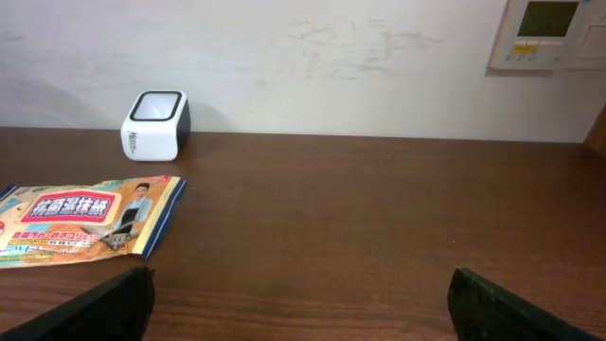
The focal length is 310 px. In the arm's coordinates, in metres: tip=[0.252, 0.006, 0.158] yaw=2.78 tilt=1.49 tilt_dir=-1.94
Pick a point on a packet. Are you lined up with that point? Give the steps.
Packet: pixel (68, 224)
Going straight down, the gripper lands: below the picture
Error right in the picture: about -0.248 m
Error up in the picture: about 0.189 m
Picture right, in the arm's axes = (cos(yaw), sin(yaw)) = (cos(2.78), sin(2.78)) = (-0.935, 0.354)
Picture up, in the arm's axes = (-sin(yaw), cos(yaw)) = (-0.354, -0.935)
Move = error right * picture right + error up * picture up = -0.248 * (-0.935, 0.354) + 0.189 * (-0.354, -0.935) = (0.165, -0.265) m
Goal = tip + move = (0.252, 0.006) + (0.165, -0.265) = (0.417, -0.259) m
Distance to move = sqrt(0.165^2 + (-0.265)^2) = 0.312 m
Lined up (within 0.02 m)? 0.312 >= 0.02, so no
